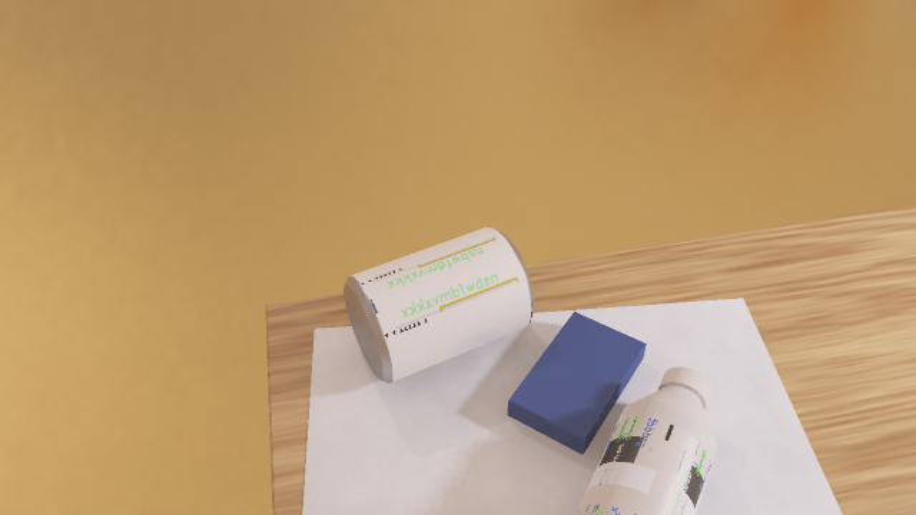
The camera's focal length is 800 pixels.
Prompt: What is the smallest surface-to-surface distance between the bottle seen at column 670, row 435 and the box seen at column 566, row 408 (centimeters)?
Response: 1.4

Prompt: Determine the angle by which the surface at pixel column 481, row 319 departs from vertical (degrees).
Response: 17

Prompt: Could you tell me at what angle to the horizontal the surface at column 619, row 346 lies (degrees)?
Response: 0

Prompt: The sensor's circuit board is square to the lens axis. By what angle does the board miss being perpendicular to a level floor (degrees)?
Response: 44

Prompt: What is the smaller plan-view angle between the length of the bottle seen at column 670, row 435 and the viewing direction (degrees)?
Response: 29

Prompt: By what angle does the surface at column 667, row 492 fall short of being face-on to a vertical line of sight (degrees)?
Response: 25

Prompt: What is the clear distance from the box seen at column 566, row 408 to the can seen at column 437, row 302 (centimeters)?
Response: 1.9

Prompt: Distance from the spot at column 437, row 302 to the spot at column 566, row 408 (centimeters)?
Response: 10.4

